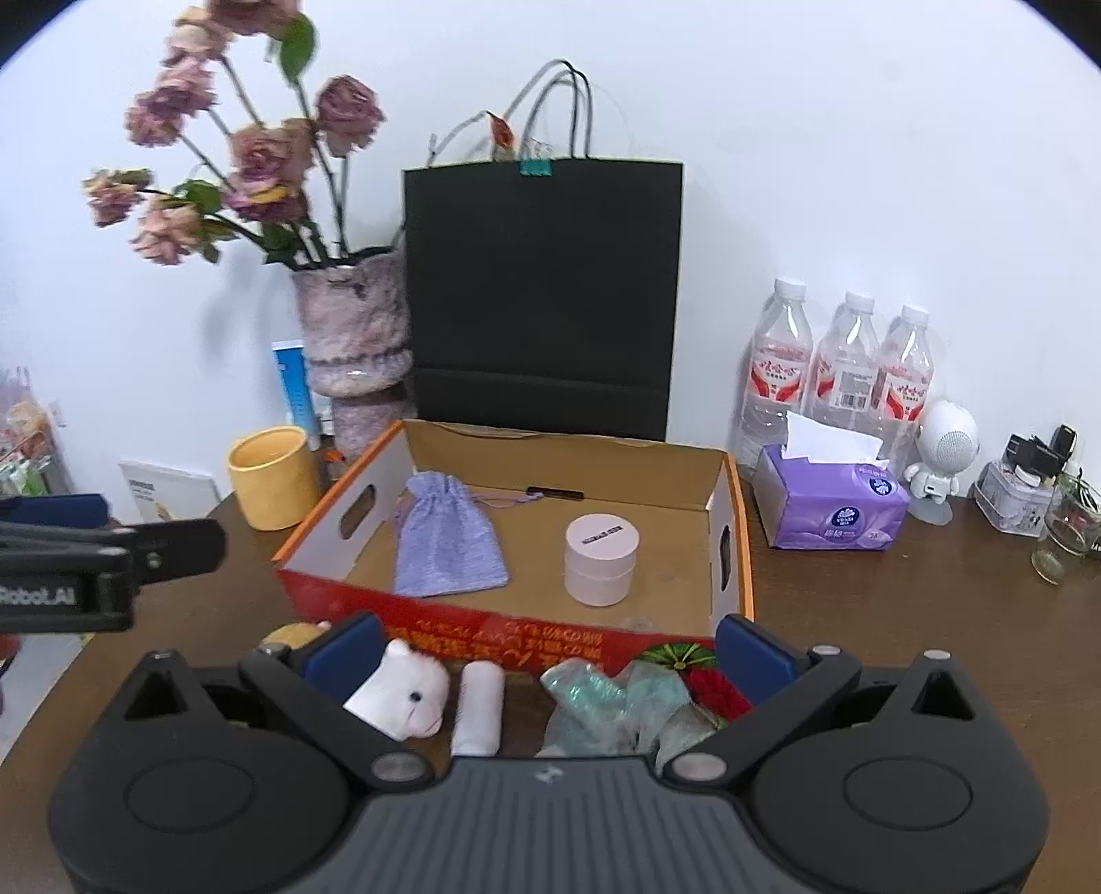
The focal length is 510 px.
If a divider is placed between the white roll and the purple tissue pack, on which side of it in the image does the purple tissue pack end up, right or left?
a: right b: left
a: right
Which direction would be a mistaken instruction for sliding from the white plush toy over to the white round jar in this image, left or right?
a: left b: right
a: left
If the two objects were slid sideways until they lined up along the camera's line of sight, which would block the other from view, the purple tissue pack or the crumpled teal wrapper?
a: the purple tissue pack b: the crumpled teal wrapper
b: the crumpled teal wrapper
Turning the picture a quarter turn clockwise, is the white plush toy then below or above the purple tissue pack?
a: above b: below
a: above
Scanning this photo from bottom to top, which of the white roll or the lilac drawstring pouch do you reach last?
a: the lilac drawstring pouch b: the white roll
a: the lilac drawstring pouch
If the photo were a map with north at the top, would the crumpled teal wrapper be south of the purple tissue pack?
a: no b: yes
b: yes
